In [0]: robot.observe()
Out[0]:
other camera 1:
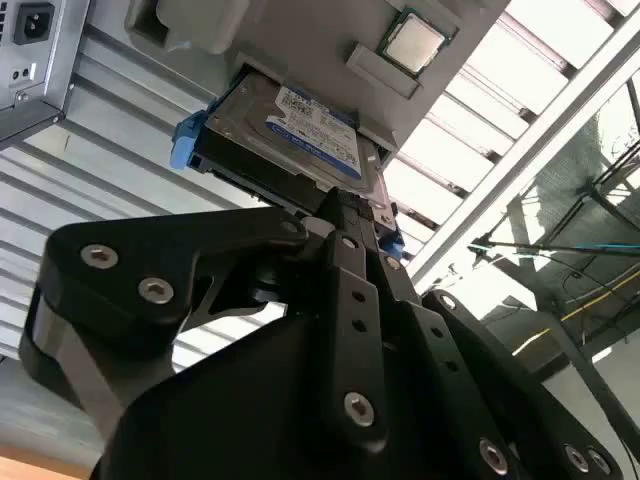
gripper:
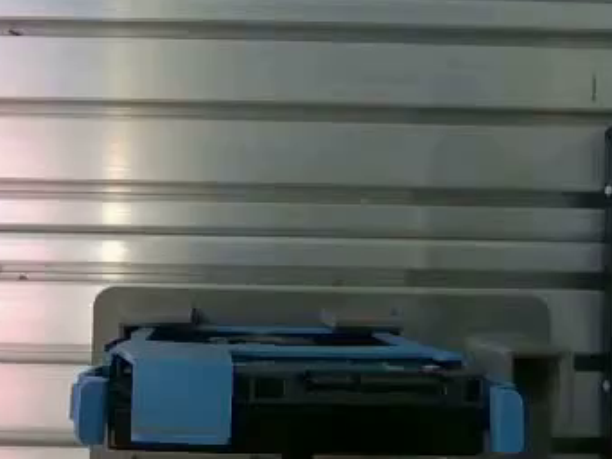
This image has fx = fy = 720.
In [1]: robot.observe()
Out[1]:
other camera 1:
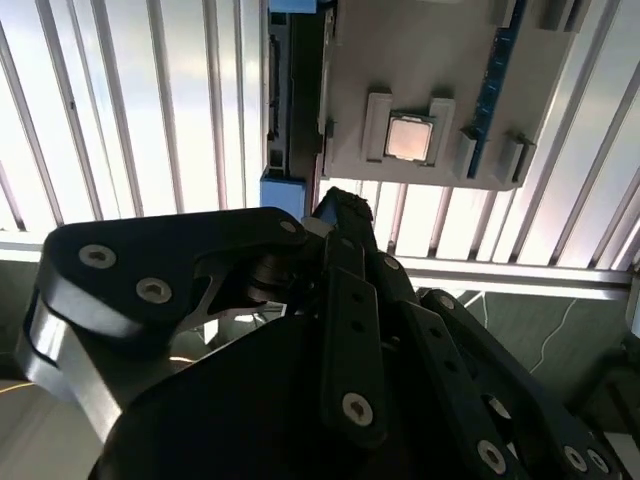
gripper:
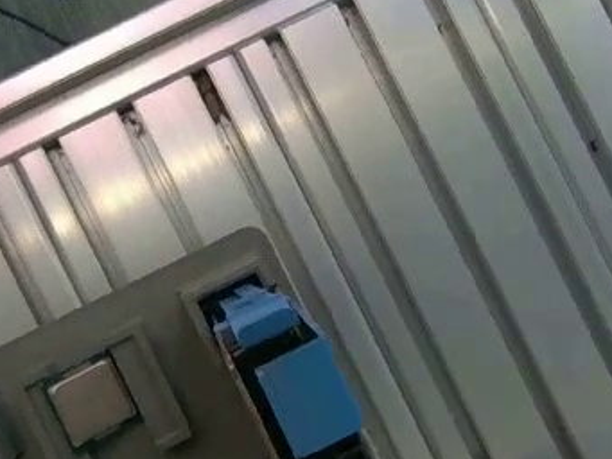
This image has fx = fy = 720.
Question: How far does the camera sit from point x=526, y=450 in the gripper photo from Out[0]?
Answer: around 350 millimeters

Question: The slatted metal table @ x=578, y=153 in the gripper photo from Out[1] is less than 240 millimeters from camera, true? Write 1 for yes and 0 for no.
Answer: 0

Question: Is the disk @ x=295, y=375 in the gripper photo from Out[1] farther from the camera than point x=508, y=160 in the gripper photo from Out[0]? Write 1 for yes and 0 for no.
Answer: 0

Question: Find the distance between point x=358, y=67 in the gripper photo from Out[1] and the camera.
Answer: around 357 millimeters

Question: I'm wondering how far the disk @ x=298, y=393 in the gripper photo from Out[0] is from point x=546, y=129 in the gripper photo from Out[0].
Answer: around 232 millimeters

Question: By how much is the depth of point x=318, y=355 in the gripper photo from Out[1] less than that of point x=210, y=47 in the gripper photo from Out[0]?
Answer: 159 millimeters

